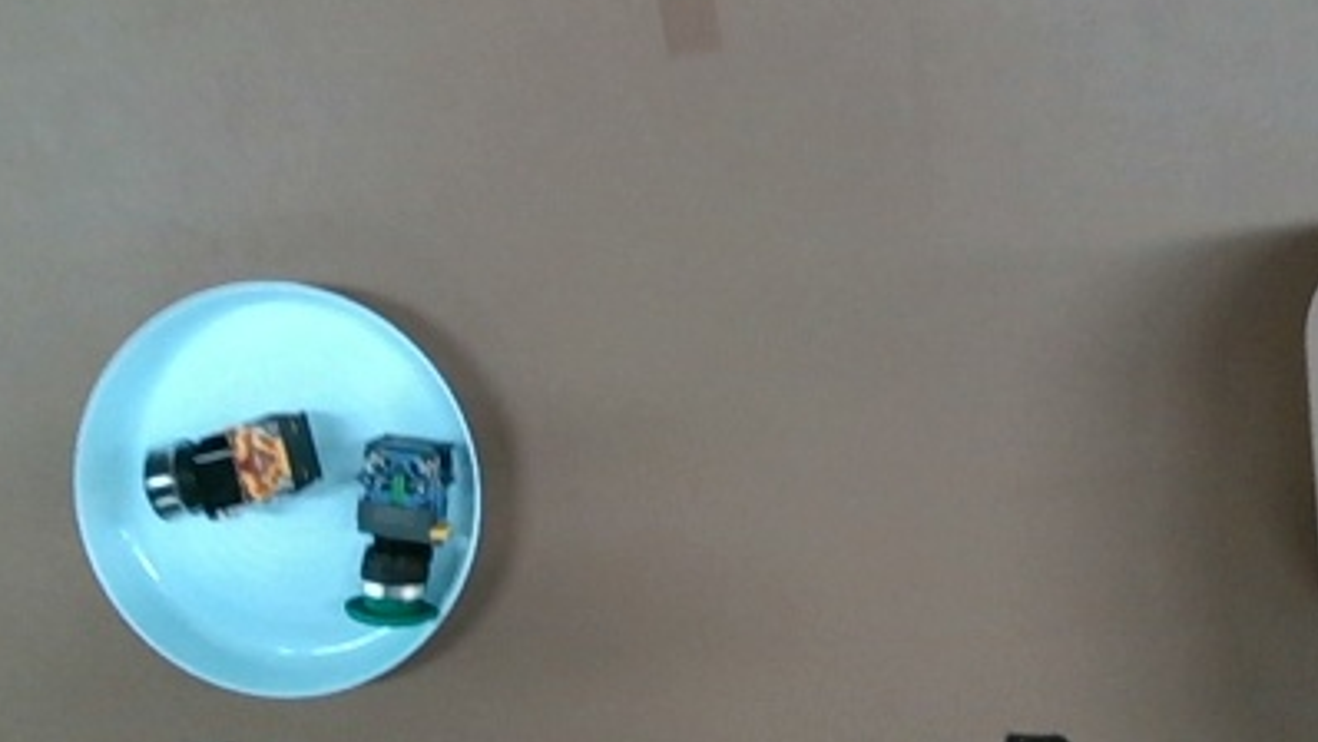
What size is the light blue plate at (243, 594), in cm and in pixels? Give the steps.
Physical span ≈ 18.4 cm
Opposite edges: (276, 283), (276, 697)
Apparent span = 697 - 283 = 414 px
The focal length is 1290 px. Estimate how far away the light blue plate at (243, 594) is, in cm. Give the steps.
Distance = focal length * physical span / apparent span = 1290 * 18.4 / 414 = 57.3 cm
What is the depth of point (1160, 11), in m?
0.53
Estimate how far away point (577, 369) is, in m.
0.56
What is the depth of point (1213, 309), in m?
0.54
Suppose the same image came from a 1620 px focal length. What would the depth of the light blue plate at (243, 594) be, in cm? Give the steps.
Distance = focal length * physical span / apparent span = 1620 * 18.4 / 414 = 72.0 cm
